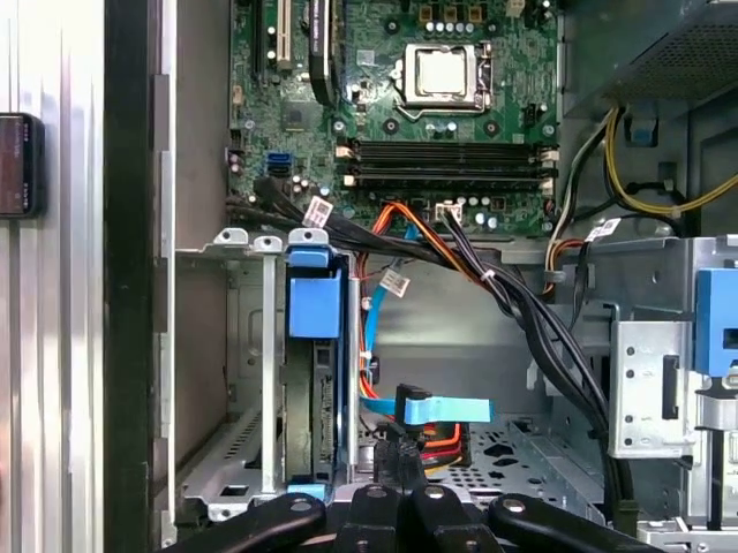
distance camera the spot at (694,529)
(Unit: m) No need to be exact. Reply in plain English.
The spot at (694,529) sits about 0.20 m away.
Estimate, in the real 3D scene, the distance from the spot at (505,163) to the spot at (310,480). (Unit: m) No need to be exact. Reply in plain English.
~0.25 m
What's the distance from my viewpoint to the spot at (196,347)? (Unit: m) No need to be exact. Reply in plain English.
0.28 m or so.
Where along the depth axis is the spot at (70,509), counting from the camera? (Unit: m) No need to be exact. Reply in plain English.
Its depth is about 0.36 m.
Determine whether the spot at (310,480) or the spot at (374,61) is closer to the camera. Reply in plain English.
That's the spot at (310,480).
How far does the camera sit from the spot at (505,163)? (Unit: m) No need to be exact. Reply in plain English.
0.33 m or so.
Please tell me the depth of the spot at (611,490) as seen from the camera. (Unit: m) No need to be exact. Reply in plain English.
0.22 m or so.
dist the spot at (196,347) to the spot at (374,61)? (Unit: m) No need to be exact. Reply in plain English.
~0.24 m
